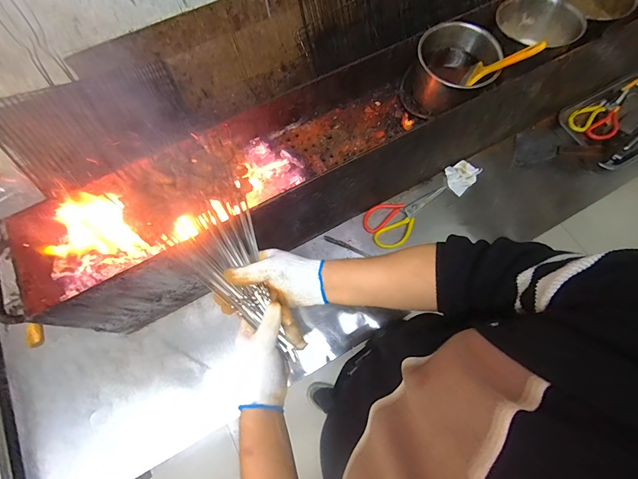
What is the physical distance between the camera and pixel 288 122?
2.176ft

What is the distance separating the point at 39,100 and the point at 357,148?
2.130ft

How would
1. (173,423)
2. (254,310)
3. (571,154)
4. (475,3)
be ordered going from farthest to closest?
(475,3) > (571,154) > (173,423) > (254,310)

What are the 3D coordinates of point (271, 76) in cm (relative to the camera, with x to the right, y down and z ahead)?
(-13.7, -46.8, 91.9)

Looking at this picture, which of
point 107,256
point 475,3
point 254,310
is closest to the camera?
point 254,310

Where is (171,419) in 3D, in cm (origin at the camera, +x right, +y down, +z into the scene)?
(-29.6, 36.1, 65.8)

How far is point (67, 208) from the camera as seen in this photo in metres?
0.511

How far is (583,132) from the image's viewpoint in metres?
0.795

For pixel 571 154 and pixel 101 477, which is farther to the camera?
pixel 571 154

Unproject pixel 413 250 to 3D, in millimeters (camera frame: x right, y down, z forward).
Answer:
(128, 14, 436)

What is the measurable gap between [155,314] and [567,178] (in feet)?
3.285

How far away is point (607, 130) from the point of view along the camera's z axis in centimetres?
78.9

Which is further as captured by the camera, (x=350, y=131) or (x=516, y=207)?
(x=516, y=207)

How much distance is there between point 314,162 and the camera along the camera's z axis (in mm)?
634

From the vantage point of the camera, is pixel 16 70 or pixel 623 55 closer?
pixel 16 70

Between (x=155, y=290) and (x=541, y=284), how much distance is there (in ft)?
1.953

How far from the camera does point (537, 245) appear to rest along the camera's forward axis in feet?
1.197

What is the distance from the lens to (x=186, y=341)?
70.3 cm

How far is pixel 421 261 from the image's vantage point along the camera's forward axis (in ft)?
1.375

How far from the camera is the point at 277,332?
44.3cm

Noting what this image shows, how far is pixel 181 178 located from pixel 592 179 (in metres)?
0.912

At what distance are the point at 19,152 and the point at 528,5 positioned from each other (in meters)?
1.138

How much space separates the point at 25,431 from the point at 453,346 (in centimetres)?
85.4
